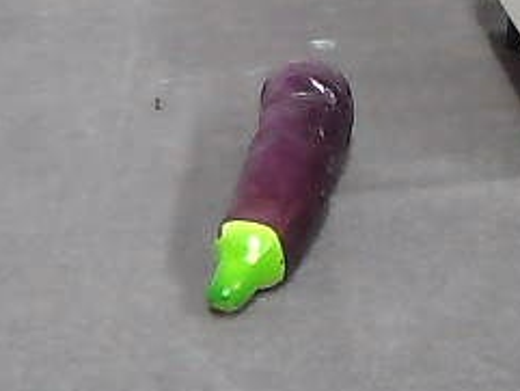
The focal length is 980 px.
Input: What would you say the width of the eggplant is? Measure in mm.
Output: 38 millimeters
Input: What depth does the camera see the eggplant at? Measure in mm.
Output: 381 millimeters from the camera.
